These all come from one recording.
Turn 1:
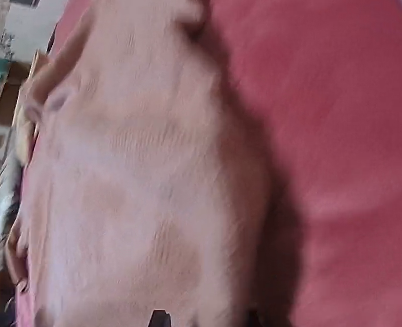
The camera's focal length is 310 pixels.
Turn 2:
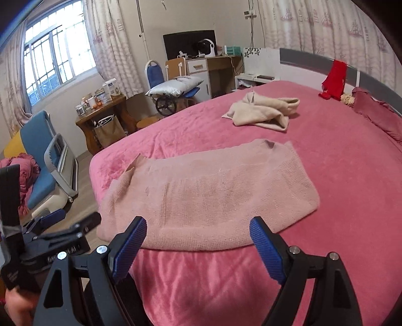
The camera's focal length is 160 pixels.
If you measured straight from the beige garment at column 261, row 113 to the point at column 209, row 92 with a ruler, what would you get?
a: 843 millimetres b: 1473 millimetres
b

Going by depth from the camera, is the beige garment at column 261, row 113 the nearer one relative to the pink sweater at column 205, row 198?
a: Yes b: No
b

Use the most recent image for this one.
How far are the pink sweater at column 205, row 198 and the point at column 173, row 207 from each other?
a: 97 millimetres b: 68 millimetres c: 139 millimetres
b

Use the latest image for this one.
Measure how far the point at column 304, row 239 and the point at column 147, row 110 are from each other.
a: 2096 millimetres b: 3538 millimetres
a

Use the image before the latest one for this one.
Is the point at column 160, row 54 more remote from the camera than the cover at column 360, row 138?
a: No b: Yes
b

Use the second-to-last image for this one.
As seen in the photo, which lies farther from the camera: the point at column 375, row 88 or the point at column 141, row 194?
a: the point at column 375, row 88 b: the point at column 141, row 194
b

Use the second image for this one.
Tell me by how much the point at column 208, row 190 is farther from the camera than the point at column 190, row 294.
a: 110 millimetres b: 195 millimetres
a

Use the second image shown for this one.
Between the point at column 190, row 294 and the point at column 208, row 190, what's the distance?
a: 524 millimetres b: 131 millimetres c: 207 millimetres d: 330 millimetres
c

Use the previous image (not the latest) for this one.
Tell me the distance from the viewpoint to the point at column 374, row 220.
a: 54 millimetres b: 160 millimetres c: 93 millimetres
c

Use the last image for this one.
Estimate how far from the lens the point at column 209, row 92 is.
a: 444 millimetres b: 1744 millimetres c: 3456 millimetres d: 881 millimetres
b

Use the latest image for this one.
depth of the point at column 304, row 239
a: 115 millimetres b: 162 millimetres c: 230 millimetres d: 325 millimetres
c

